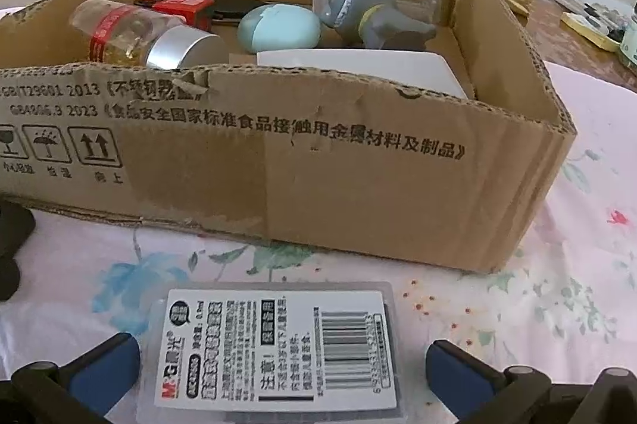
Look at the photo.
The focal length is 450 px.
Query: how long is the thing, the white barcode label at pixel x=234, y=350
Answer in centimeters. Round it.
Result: 8
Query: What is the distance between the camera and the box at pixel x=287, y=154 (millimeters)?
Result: 138
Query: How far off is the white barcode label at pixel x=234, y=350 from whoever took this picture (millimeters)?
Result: 141
